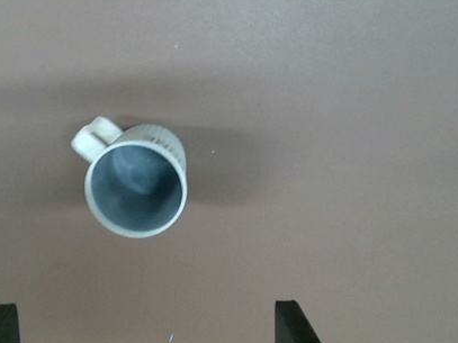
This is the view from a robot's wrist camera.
**The white cup located at (135, 181) sideways from the fingers: how far?**
Left 3 cm

**Distance from the jaw tips to the white cup located at (135, 181) along the approach axis?**
28 cm

